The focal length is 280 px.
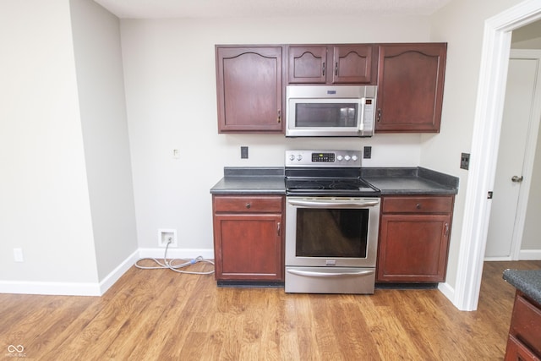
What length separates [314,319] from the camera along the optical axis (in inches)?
79.4

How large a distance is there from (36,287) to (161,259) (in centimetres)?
101

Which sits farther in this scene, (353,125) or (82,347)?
(353,125)

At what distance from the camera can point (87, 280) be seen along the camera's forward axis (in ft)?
7.53

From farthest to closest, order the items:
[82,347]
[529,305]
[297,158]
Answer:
[297,158] → [82,347] → [529,305]

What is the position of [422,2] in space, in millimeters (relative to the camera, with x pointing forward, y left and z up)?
(2240, -1208, 1420)

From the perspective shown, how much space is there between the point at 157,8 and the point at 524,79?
3.31 meters

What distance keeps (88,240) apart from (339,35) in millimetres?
2757

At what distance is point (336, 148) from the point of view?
107 inches

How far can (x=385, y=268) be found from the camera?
231cm

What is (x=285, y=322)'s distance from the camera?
1990mm

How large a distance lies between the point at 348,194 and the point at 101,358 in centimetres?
193

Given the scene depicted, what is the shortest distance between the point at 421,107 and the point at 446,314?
1620mm

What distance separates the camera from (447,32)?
7.50 ft

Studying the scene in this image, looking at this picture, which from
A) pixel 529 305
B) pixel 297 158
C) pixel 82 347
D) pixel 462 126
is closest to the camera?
pixel 529 305

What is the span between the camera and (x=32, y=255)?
2.28 m

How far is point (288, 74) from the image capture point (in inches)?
91.0

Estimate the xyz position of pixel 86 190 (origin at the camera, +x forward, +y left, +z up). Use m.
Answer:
(2.16, 1.41, -0.08)

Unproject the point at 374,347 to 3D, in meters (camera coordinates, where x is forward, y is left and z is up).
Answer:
(1.77, -0.65, -1.05)

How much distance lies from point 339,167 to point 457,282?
1.30 metres

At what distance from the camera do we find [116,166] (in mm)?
2545

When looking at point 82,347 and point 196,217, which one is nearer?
point 82,347

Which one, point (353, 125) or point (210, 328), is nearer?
point (210, 328)
